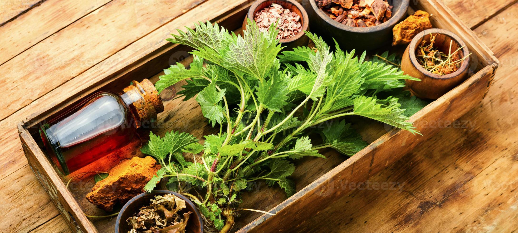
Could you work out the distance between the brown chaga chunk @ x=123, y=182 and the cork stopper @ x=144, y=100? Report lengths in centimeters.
7.9 cm

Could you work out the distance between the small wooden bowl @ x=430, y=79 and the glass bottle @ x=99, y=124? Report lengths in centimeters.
31.8 cm

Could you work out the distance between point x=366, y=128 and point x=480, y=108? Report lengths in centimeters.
13.5 cm

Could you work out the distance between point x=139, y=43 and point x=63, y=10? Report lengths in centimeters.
9.3 cm

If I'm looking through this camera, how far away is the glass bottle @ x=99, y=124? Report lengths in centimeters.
63.9 cm

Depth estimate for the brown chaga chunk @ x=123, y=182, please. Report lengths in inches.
25.0 in

